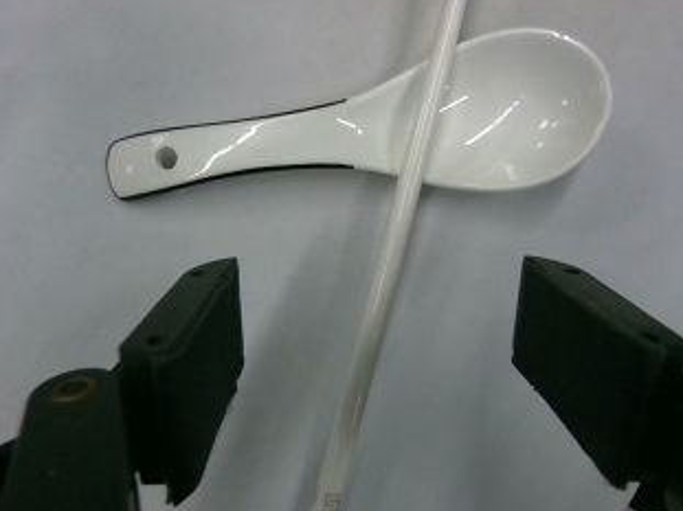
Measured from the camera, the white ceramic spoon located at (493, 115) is 0.134 m away.
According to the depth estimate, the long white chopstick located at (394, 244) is 0.139 m from the camera.
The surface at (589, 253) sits 0.143 m from the camera.
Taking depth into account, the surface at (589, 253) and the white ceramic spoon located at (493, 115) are 0.051 m apart.
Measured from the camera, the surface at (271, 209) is 0.139 m away.
